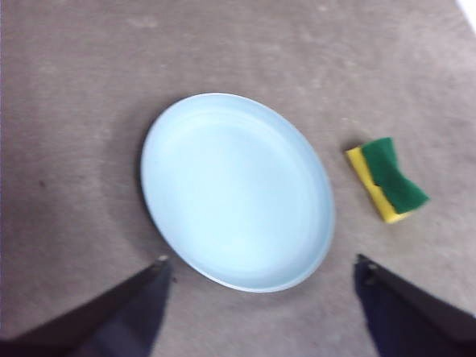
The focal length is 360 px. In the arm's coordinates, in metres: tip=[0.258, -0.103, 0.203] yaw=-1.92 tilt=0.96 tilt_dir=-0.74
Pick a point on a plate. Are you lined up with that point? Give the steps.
Plate: at (238, 189)
Where the gripper would land if lowered vertically: (140, 346)
Error right in the picture ≈ 0.073 m
Error up in the picture ≈ 0.151 m
Picture right, in the arm's axes = (cos(yaw), sin(yaw)) = (cos(-1.92), sin(-1.92)) = (-0.342, -0.940)
Picture up, in the arm's axes = (-sin(yaw), cos(yaw)) = (0.940, -0.342)
Move = error right × picture right + error up × picture up = 0.073 × (-0.342, -0.940) + 0.151 × (0.940, -0.342) = (0.117, -0.120) m
Target = tip + move = (0.258, -0.103) + (0.117, -0.120) = (0.375, -0.223) m
Distance to move = √(0.117² + (-0.120)²) = 0.168 m
Lined up (within 0.02 m)? 0.168 ≥ 0.02, so no
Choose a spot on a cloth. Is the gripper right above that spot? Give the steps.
Cloth: at (388, 180)
Where the gripper would land if lowered vertically: (140, 346)
Error right in the picture ≈ 0.263 m
Error up in the picture ≈ 0.201 m
Picture right, in the arm's axes = (cos(yaw), sin(yaw)) = (cos(-1.92), sin(-1.92)) = (-0.342, -0.940)
Picture up, in the arm's axes = (-sin(yaw), cos(yaw)) = (0.940, -0.342)
Move = error right × picture right + error up × picture up = 0.263 × (-0.342, -0.940) + 0.201 × (0.940, -0.342) = (0.099, -0.316) m
Target = tip + move = (0.258, -0.103) + (0.099, -0.316) = (0.357, -0.419) m
Distance to move = √(0.099² + (-0.316)²) = 0.331 m
Lined up (within 0.02 m)? 0.331 ≥ 0.02, so no
